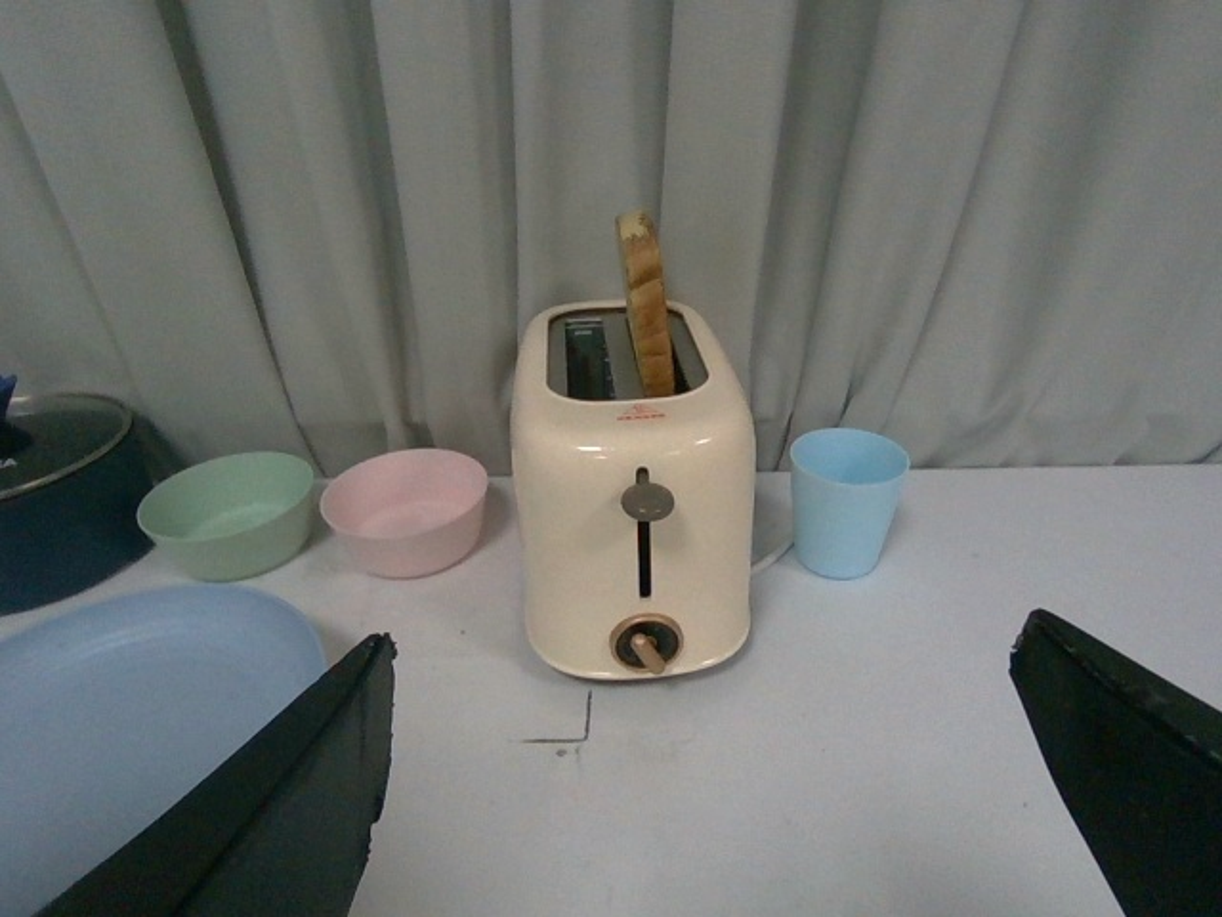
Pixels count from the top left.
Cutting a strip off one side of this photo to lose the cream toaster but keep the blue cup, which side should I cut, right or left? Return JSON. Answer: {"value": "left"}
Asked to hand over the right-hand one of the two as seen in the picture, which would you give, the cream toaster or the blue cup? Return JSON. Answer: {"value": "the blue cup"}
